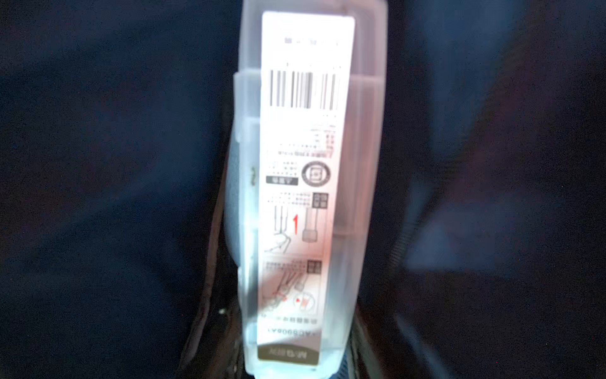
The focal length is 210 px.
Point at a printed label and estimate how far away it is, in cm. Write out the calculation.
Location: (306, 42)
Opposite edges: (259, 186), (336, 191)
Size in pixels = sqrt((336 - 259)^2 + (191 - 186)^2) = 77 px
Real size: about 2.3 cm
Depth = focal length * real size / size in pixels = 210 * 2.3 / 77 = 6.3 cm
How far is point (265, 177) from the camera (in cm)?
6.3
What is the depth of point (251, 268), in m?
0.067
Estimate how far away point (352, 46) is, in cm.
6.2
